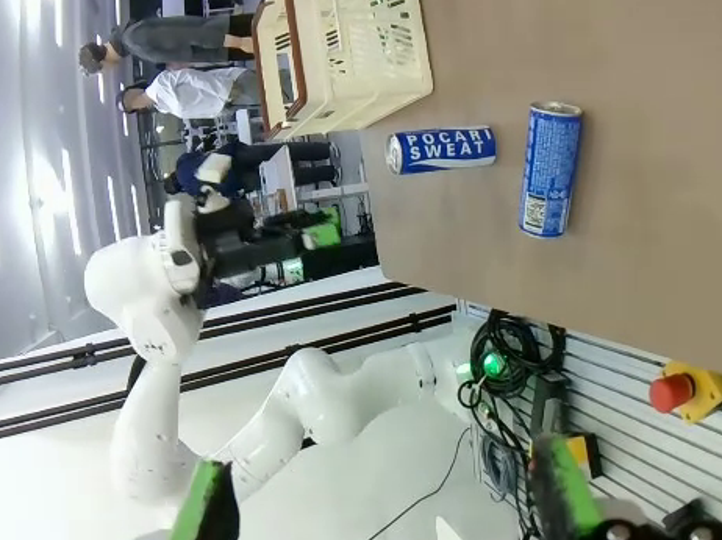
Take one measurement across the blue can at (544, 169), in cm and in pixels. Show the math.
Physical size ≈ 4.9 cm
Opposite edges: (525, 167), (574, 172)
Size in the image = √((574 − 525)² + (172 − 167)²) = 49 px
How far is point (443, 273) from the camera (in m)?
0.921
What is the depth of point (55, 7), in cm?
421.3
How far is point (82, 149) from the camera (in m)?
4.938
